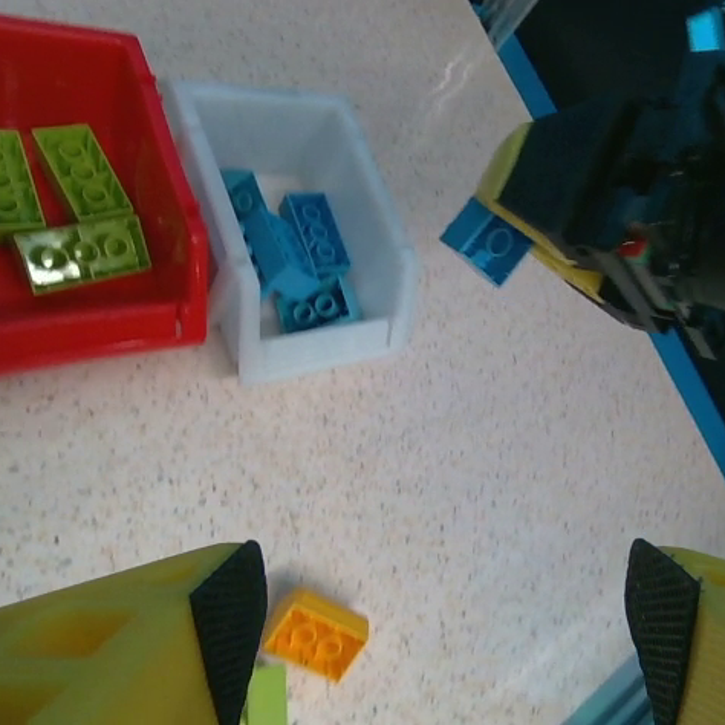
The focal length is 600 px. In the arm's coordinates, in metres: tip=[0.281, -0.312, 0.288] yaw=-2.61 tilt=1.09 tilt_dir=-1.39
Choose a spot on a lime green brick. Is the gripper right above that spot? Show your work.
Lime green brick: at (80, 254)
Going straight down, the gripper lands at: (147, 648)
Offset right in the picture ≈ -0.086 m
Offset up in the picture ≈ 0.195 m
Picture right, in the arm's axes = (cos(yaw), sin(yaw)) = (cos(-2.61), sin(-2.61)) = (-0.862, -0.507)
Picture up, in the arm's axes = (-sin(yaw), cos(yaw)) = (0.507, -0.862)
Move = offset right × picture right + offset up × picture up = -0.086 × (-0.862, -0.507) + 0.195 × (0.507, -0.862) = (0.173, -0.124) m
Goal = tip + move = (0.281, -0.312) + (0.173, -0.124) = (0.454, -0.436) m
Distance to move = √(0.173² + (-0.124)²) = 0.213 m
Lined up (within 0.02 m)? 0.213 ≥ 0.02, so no
